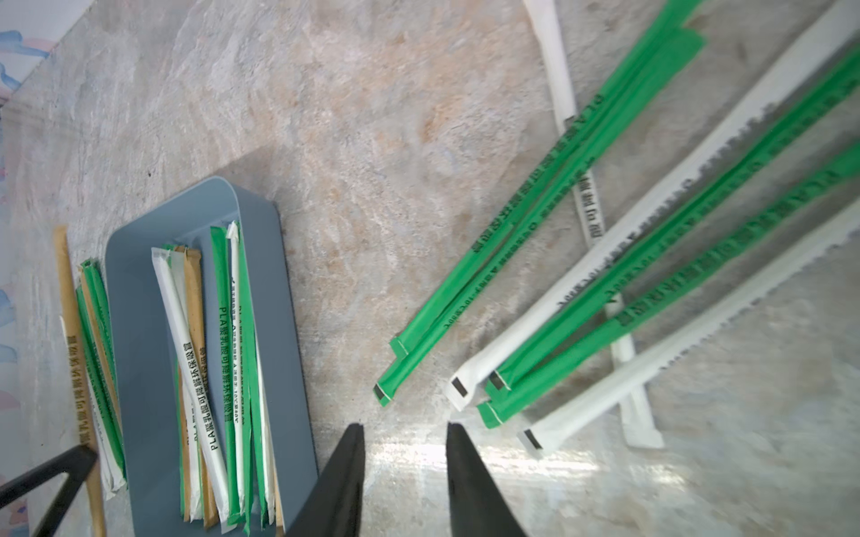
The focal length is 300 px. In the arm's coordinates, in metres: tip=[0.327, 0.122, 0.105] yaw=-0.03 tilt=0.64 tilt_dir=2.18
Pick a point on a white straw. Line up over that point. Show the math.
White straw: at (542, 439)
Spot straight below the gripper: (471, 372)
Offset right in the picture ≈ 0.036 m
Offset up in the picture ≈ -0.029 m
Picture right, in the arm's axes = (cos(yaw), sin(yaw)) = (cos(-0.03), sin(-0.03)) = (1.000, -0.030)
Picture up, in the arm's axes = (-sin(yaw), cos(yaw)) = (0.030, 1.000)
Move = offset right × picture right + offset up × picture up = 0.036 × (1.000, -0.030) + (-0.029) × (0.030, 1.000) = (0.035, -0.030) m
Target = tip + move = (0.327, 0.122) + (0.035, -0.030) = (0.362, 0.092) m
Length of the move = √(0.035² + (-0.030)²) = 0.046 m
Lined up to begin with (within 0.02 m)? 0.046 ≥ 0.02, so no
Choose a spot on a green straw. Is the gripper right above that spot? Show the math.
Green straw: at (509, 401)
Spot straight below the gripper: (471, 372)
Offset right in the picture ≈ 0.019 m
Offset up in the picture ≈ -0.012 m
Picture right, in the arm's axes = (cos(yaw), sin(yaw)) = (cos(-0.03), sin(-0.03)) = (1.000, -0.030)
Picture up, in the arm's axes = (-sin(yaw), cos(yaw)) = (0.030, 1.000)
Move = offset right × picture right + offset up × picture up = 0.019 × (1.000, -0.030) + (-0.012) × (0.030, 1.000) = (0.019, -0.013) m
Target = tip + move = (0.327, 0.122) + (0.019, -0.013) = (0.346, 0.109) m
Length of the move = √(0.019² + (-0.013)²) = 0.023 m
Lined up (within 0.02 m)? 0.023 ≥ 0.02, so no
